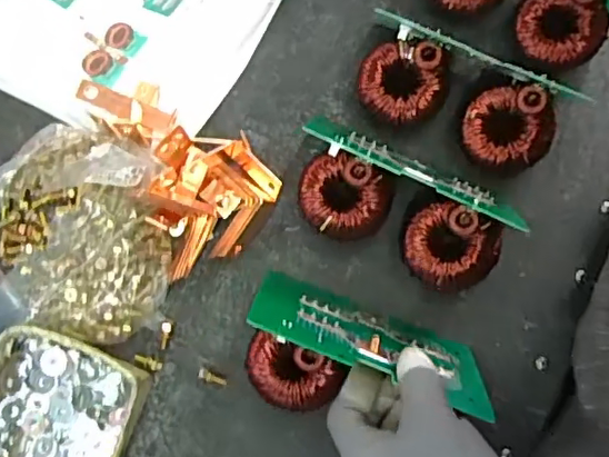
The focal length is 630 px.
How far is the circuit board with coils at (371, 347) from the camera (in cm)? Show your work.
Edges: (252, 300), (489, 394)
Actual span ≈ 18.0 cm
Span in pixels = √((489 - 252)² + (394 - 300)²) = 255 px
Distance = focal length · actual span / span in pixels = 630 · 18.0 / 255 = 44.5 cm
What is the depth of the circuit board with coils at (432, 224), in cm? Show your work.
Edges: (315, 117), (484, 278)
Actual span ≈ 17.3 cm
Span in pixels = √((484 - 315)² + (278 - 117)²) = 233 px
Distance = focal length · actual span / span in pixels = 630 · 17.3 / 233 = 46.8 cm
